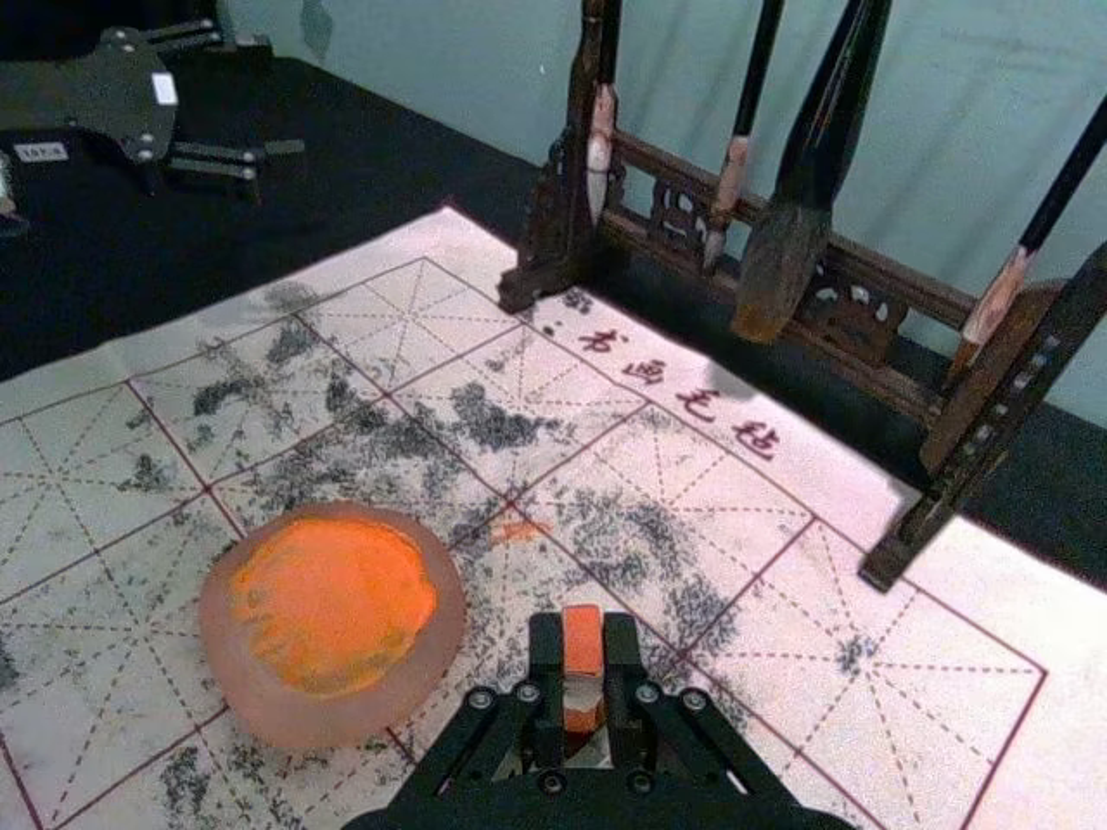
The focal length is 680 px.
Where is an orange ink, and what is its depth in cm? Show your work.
Pixel: (332, 595)
Endpoints: (268, 664), (400, 532)
Apparent span = √((400 - 268)² + (664 - 532)²) = 187 px
True span ≈ 6.7 cm
Distance = focal length × true span / apparent span = 680 × 6.7 / 187 = 24.4 cm
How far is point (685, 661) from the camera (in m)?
0.260
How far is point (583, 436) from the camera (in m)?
0.343
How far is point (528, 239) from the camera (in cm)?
39.8
